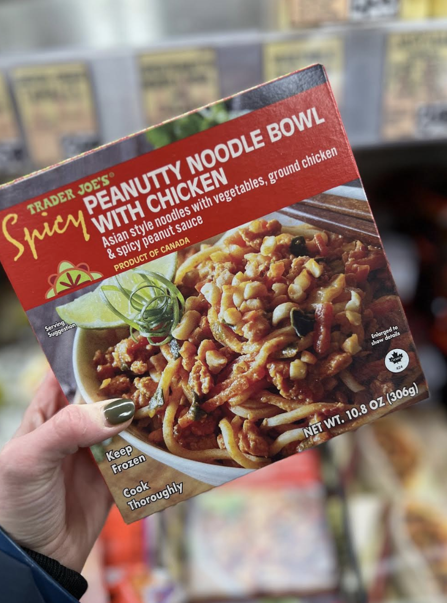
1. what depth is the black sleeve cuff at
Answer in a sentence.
The camera is 439 mm from the black sleeve cuff.
